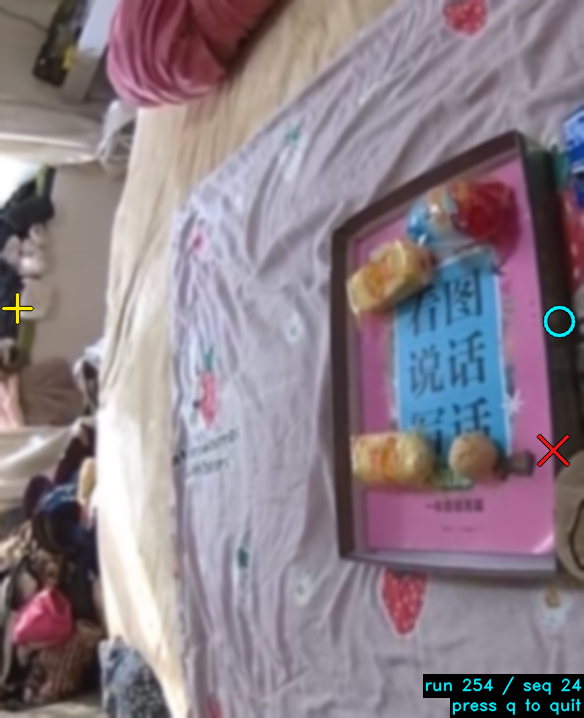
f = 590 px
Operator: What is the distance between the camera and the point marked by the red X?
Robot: Approximately 32.1 centimeters.
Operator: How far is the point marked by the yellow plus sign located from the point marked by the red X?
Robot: Roughly 285.5 centimeters.
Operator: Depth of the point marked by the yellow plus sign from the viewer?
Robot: That's 271.6 centimeters.
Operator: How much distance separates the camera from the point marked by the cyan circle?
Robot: Looks like 34.8 centimeters.
